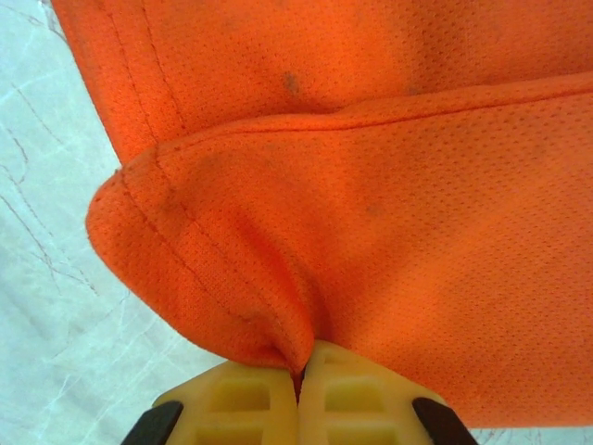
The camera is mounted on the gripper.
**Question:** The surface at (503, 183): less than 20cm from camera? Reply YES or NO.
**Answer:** YES

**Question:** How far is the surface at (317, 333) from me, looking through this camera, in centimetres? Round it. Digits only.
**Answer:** 9

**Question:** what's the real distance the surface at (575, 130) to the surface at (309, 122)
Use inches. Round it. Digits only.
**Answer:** 2

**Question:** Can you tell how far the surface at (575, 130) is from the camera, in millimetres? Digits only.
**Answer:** 69

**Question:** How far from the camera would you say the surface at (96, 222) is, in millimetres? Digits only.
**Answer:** 67

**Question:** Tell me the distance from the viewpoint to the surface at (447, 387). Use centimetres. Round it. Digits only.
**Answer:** 9

